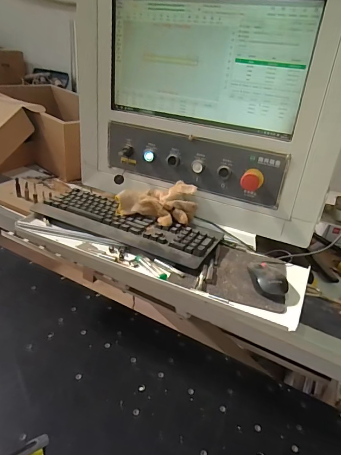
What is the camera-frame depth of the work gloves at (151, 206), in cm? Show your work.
Opposite edges: (116, 212), (197, 205)
Physical span across the line of sight ≈ 19.5 cm
Span in pixels = √((197 - 116)² + (212 - 205)²) = 81 px
Focal length ≈ 340 px
Depth = focal length · physical span / span in pixels = 340 · 19.5 / 81 = 81.9 cm
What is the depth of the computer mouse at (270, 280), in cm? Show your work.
Opposite edges: (247, 269), (288, 290)
Physical span across the line of sight ≈ 9.1 cm
Span in pixels = √((288 - 247)² + (290 - 269)²) = 46 px
Depth = focal length · physical span / span in pixels = 340 · 9.1 / 46 = 67.3 cm
